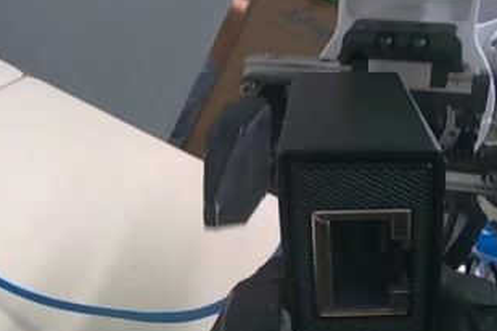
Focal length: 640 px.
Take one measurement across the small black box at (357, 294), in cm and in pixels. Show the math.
Physical span ≈ 2.0 cm
Edge pixels: (285, 294), (436, 294)
Apparent span = 436 − 285 = 151 px
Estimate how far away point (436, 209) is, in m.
0.079
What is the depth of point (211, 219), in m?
0.135
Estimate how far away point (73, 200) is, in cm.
47.7
